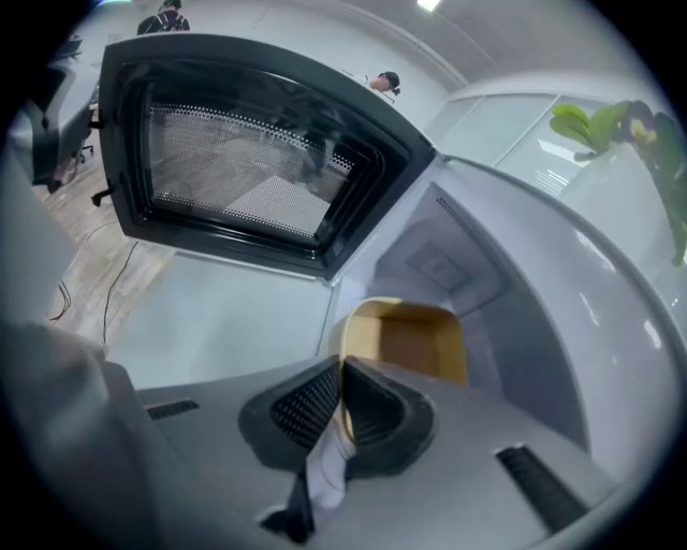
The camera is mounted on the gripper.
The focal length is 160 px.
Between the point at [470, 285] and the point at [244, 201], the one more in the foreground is the point at [244, 201].
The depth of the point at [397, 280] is 10.3 inches.
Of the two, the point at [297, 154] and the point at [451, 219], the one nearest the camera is the point at [297, 154].
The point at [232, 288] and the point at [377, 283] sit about 8.4 inches from each other.
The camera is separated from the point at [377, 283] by 10.0 inches.
